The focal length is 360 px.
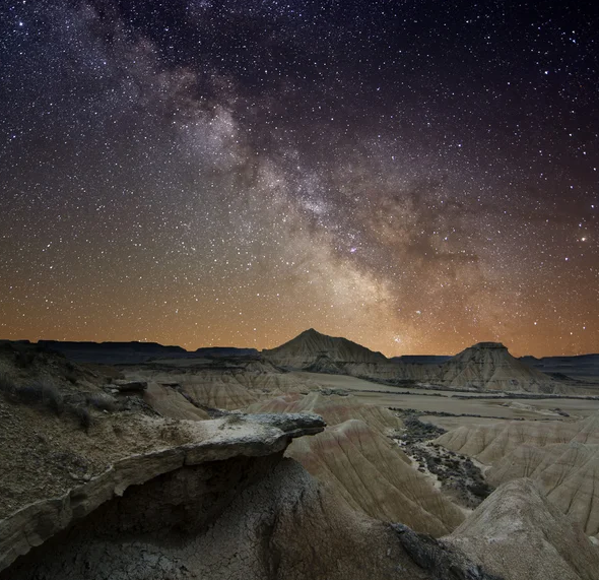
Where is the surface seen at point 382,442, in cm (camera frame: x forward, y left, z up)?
(2714, -623, -1155)

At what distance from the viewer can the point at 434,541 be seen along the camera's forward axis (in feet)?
31.6

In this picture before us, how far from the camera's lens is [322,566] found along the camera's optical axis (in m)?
8.51

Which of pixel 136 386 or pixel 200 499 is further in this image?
pixel 136 386

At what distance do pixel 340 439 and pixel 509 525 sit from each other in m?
13.7

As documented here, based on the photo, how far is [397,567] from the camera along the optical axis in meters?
8.52

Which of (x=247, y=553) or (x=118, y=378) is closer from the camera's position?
(x=247, y=553)

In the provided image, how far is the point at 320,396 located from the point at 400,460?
19.5 m

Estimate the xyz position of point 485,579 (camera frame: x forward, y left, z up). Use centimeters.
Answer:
(915, -472, -736)

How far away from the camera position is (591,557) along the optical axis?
40.9 feet

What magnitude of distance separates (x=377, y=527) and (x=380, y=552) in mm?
742

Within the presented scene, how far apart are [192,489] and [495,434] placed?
150 feet

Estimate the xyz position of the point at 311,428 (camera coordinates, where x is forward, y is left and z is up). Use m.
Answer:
(11.17, -0.36, -4.32)

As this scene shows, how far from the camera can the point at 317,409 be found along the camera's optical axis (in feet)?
136

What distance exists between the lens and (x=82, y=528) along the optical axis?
697 cm

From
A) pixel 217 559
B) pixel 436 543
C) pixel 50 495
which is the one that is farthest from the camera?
pixel 436 543

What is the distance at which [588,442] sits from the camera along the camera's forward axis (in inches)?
1413

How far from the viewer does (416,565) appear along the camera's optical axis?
860 centimetres

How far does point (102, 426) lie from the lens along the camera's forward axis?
25.9ft

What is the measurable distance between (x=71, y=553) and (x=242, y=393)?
63.8 m

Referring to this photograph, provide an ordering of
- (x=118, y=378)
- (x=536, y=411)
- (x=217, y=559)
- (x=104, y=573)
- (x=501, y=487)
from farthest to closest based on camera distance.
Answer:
(x=536, y=411) → (x=118, y=378) → (x=501, y=487) → (x=217, y=559) → (x=104, y=573)

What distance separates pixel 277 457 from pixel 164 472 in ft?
12.3

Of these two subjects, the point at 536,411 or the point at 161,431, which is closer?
the point at 161,431
